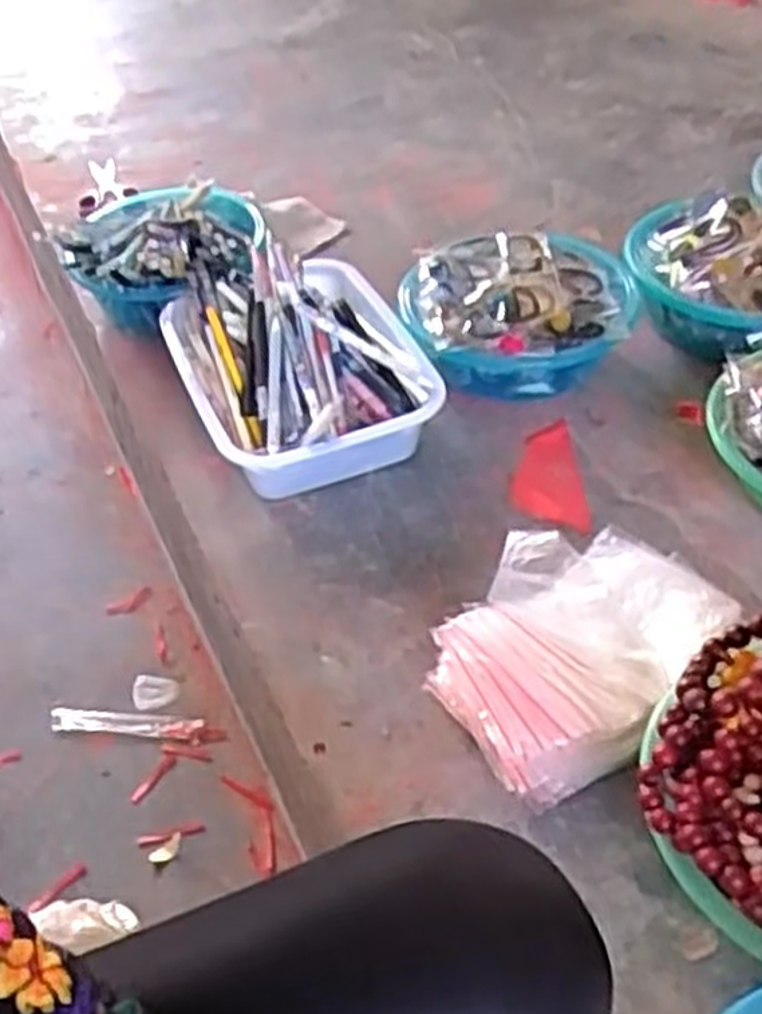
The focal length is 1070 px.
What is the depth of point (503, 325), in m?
0.988
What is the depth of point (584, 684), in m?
0.755
